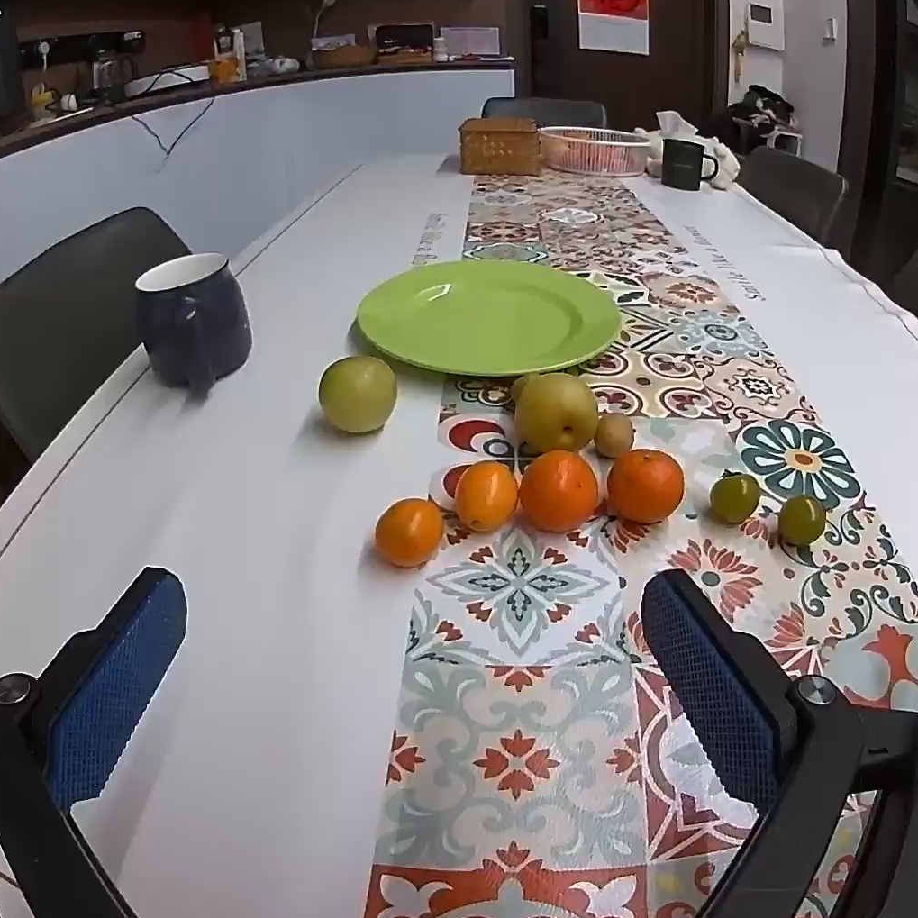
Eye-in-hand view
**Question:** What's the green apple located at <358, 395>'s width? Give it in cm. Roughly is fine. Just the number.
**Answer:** 5

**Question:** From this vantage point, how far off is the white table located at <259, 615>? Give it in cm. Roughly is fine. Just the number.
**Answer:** 24

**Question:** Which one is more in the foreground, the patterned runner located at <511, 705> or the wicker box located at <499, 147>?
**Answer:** patterned runner

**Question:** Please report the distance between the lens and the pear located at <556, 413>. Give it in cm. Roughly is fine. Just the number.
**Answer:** 30

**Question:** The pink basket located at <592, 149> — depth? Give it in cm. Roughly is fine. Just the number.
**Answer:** 98

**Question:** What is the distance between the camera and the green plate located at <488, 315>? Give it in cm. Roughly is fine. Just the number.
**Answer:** 48

